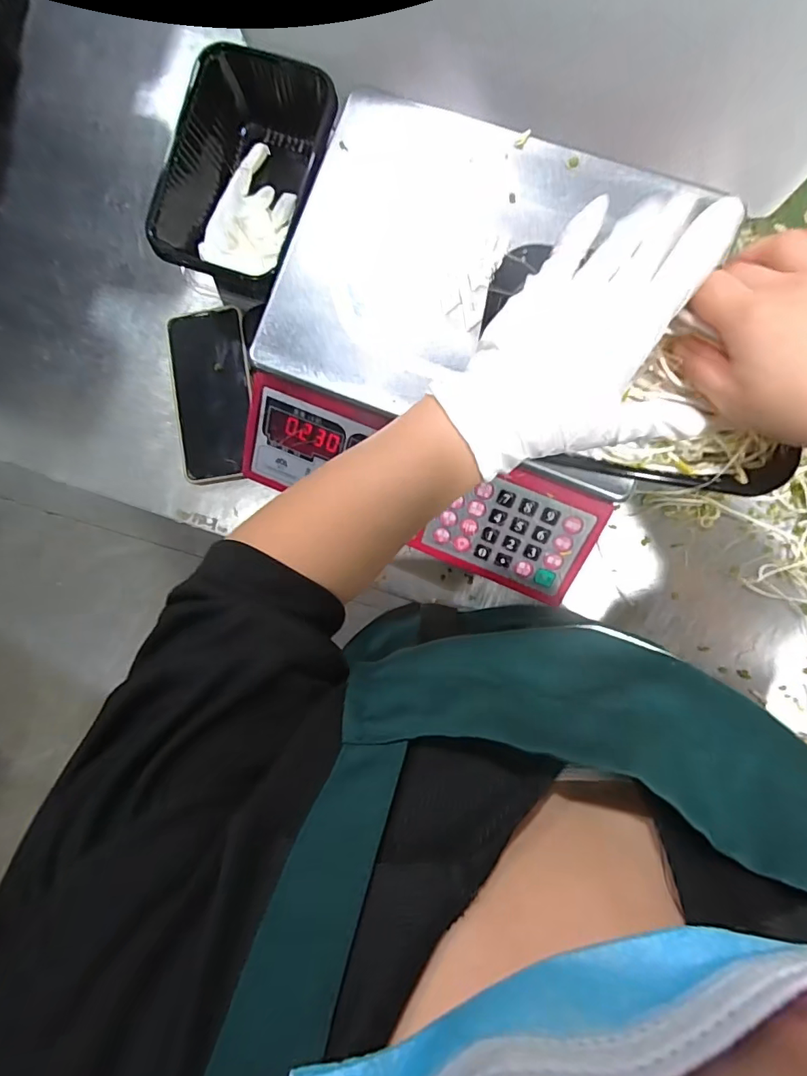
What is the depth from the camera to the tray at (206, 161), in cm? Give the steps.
Edges: (277, 55), (205, 274)
True span parallel to the image plane: about 20.4 cm
Span in pixels = sqrt((277 - 205)^2 + (274 - 55)^2) = 231 px
Focal length: about 500 px
Depth = focal length * true span / span in pixels = 500 * 20.4 / 231 = 44.2 cm
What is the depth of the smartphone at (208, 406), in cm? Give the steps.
Edges: (201, 312), (223, 482)
True span parallel to the image plane: about 16.1 cm
Span in pixels = sqrt((223 - 201)^2 + (482 - 312)^2) = 171 px
Depth = focal length * true span / span in pixels = 500 * 16.1 / 171 = 47.1 cm
